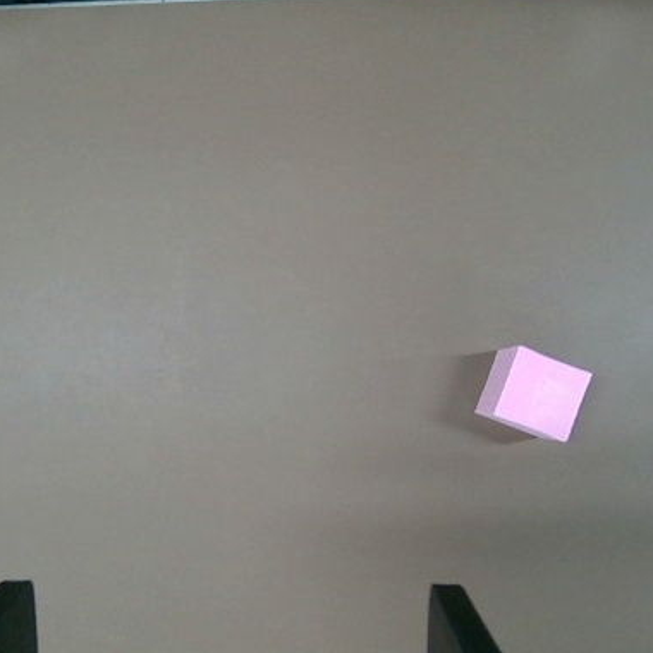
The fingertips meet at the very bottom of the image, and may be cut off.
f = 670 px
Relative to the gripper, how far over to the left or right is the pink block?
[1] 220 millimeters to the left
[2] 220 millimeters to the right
[2]
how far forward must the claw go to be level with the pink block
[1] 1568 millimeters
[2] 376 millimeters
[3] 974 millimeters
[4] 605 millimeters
[2]
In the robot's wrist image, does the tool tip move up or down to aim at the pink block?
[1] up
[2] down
[1]
